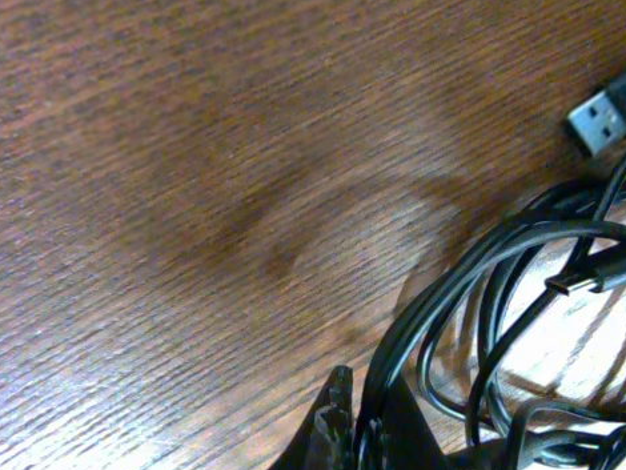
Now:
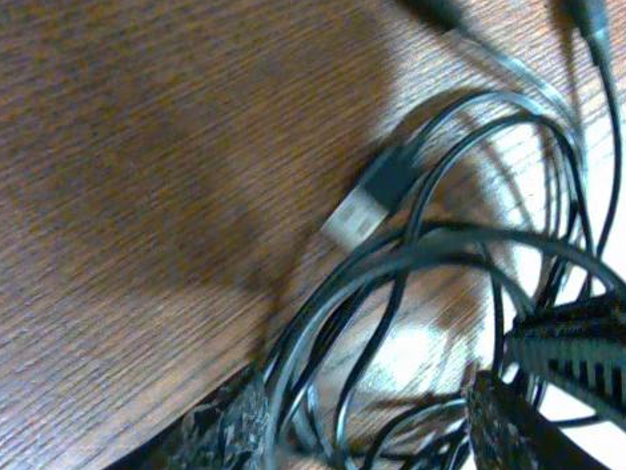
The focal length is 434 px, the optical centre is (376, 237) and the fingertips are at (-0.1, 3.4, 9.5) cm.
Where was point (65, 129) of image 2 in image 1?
[168, 116]
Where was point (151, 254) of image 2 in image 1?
[241, 254]
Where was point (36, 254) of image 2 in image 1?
[131, 245]
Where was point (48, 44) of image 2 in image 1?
[159, 24]
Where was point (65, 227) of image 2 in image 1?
[161, 218]
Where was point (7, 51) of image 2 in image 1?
[120, 31]
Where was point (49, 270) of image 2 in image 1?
[142, 262]
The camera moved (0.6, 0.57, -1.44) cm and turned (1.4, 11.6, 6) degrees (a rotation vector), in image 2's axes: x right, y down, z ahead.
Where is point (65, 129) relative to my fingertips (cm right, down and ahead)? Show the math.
Match in image 1: (168, 116)
Lens distortion: small
With the camera's turn undone = (168, 116) rotated by (-1.4, -11.6, -6) degrees = (35, 142)
Shift in x = 35 - 65 = -30 px
Pixels from centre = 35 - 376 = -341 px
Depth = (focal length * move right - pixels from centre * move ahead) / shift = (434 * 0.6 - (-341) * (-1.44)) / (-30) = (260.4 - 491.04) / (-30) = -230.64 / (-30) = 7.7 cm
Right of the camera = (x - centre x) * depth / focal length = (65 - 376) * 7.7 / 434 = -5.5 cm
Down from the camera = (y - centre y) * depth / focal length = (129 - 237) * 7.7 / 434 = -1.9 cm
Offset = (right, down, depth) - fingertips = (-5.5, -1.9, 7.7) - (-0.1, 3.4, 9.5) = (-5.4, -5.3, -1.8) cm
Between the fingers? no
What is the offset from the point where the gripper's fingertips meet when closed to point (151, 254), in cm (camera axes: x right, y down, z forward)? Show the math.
Match in image 1: (241, 254)
Lens distortion: small
With the camera's turn undone = (241, 254) rotated by (-1.4, -11.6, -6) degrees = (140, 287)
Shift in y = 287 - 254 = 33 px
Pixels from centre = 287 - 237 = 50 px
Depth = (focal length * move down - pixels from centre * move ahead) / shift = (434 * 0.57 - 50 * (-1.44)) / 33 = (247.38 - (-72)) / 33 = 319.38 / 33 = 9.7 cm
Right of the camera = (x - centre x) * depth / focal length = (151 - 376) * 9.7 / 434 = -5.0 cm
Down from the camera = (y - centre y) * depth / focal length = (254 - 237) * 9.7 / 434 = 0.4 cm
Offset = (right, down, depth) - fingertips = (-5.0, 0.4, 9.7) - (-0.1, 3.4, 9.5) = (-4.9, -3.0, 0.2) cm
Between the fingers? no
